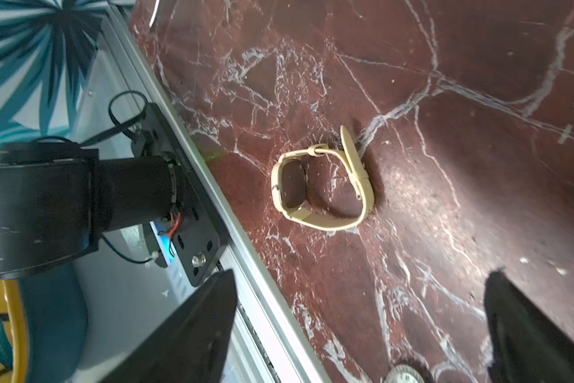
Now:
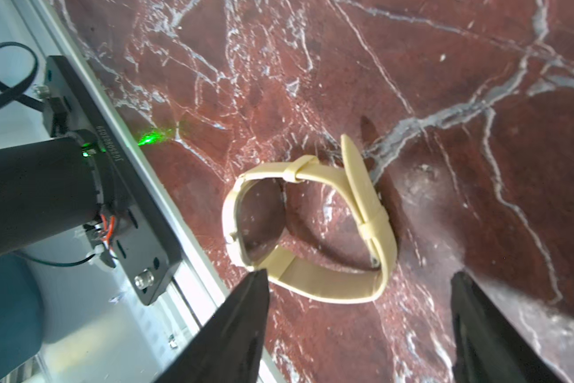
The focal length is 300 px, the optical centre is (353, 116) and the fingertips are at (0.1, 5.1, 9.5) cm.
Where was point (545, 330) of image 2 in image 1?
[453, 229]
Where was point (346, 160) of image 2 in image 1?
[344, 141]
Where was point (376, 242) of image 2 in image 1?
[359, 184]
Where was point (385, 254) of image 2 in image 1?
[365, 193]
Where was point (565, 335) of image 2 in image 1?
[463, 229]
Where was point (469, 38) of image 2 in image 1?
[404, 70]
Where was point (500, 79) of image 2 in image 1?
[419, 89]
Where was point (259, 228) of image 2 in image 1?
[291, 198]
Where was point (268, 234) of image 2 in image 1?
[296, 203]
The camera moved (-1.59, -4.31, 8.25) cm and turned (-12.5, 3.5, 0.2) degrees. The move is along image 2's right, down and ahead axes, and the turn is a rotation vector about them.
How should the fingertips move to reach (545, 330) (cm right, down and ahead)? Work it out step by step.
In image 1: (453, 229)
Lens distortion: small
With the camera's turn undone = (453, 229) rotated by (12.5, -3.5, -0.2) degrees = (428, 157)
Shift in y = 157 − 330 = -173 px
Pixels from centre = 157 − 116 = 41 px
Depth = (focal length × move down − pixels from centre × move ahead) ÷ shift = (300 × (-4.31) − 41 × 8.25) ÷ (-173) = (-1293 − 338.25) ÷ (-173) = -1631.25 ÷ (-173) = 9.4 cm
Right of the camera ≈ 6.0 cm
Down from the camera ≈ 6.3 cm
Offset = (right, down, depth) − fingertips = (6.0, 6.3, 9.4) − (0.1, 5.1, 9.5) = (5.9, 1.2, -0.1) cm
Would the fingertips close on that exact spot? no
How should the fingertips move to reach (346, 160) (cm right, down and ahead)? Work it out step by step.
In image 1: (344, 141)
Lens distortion: small
With the camera's turn undone = (344, 141) rotated by (12.5, -3.5, -0.2) degrees = (325, 75)
Shift in y = 75 − 160 = -85 px
Pixels from centre = 75 − 116 = -41 px
Depth = (focal length × move down − pixels from centre × move ahead) ÷ shift = (300 × (-4.31) − (-41) × 8.25) ÷ (-85) = (-1293 − (-338.25)) ÷ (-85) = -954.75 ÷ (-85) = 11.2 cm
Right of the camera = (x − centre x) × depth ÷ focal length = (346 − 353) × 11.2 ÷ 300 = -0.3 cm
Down from the camera = (y − centre y) × depth ÷ focal length = (160 − 116) × 11.2 ÷ 300 = 1.6 cm
Offset = (right, down, depth) − fingertips = (-0.3, 1.6, 11.2) − (0.1, 5.1, 9.5) = (-0.4, -3.5, 1.7) cm
Would the fingertips close on that exact spot? no
